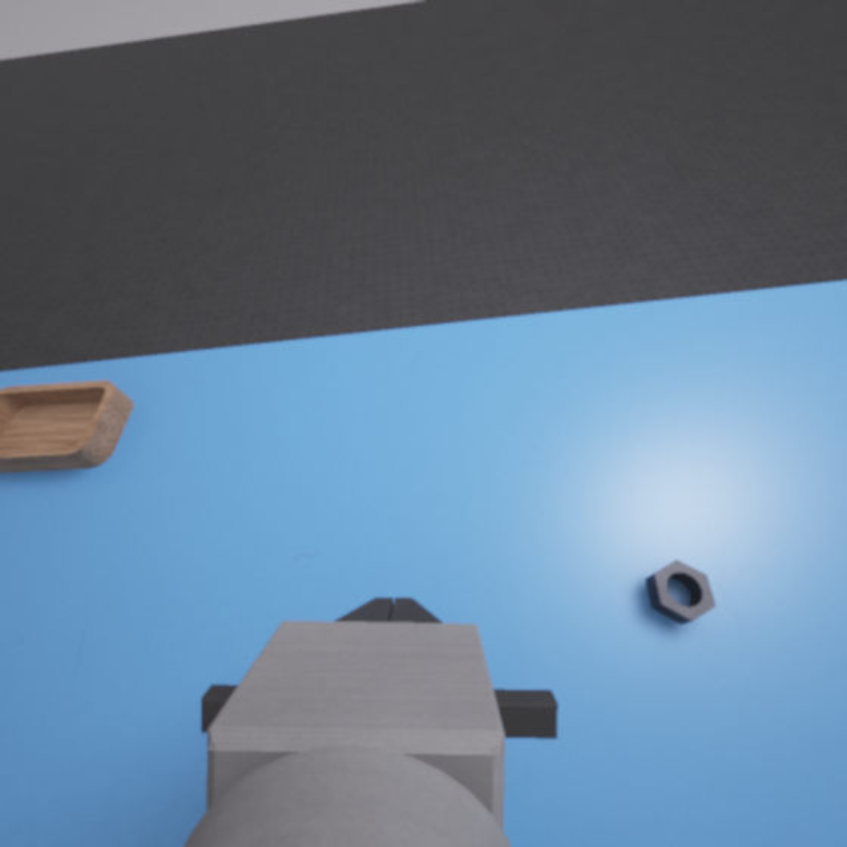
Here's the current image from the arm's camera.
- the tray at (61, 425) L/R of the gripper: left
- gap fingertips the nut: 16.5 centimeters
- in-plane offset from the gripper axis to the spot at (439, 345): right: 2.3 centimeters / up: 12.9 centimeters
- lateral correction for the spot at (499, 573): right
